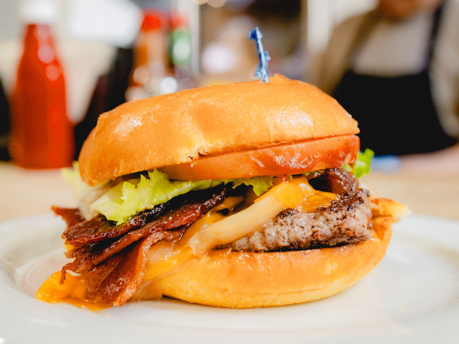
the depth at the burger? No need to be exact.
22 centimeters
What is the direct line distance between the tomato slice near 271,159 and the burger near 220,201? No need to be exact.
3 centimeters
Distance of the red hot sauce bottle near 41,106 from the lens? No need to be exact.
49 centimeters
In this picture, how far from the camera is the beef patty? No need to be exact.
21 centimeters
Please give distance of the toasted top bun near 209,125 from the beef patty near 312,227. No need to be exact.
6 centimeters
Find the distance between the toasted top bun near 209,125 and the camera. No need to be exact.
21 centimeters
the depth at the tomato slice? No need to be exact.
21 centimeters
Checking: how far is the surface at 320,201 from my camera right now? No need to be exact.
22 centimeters
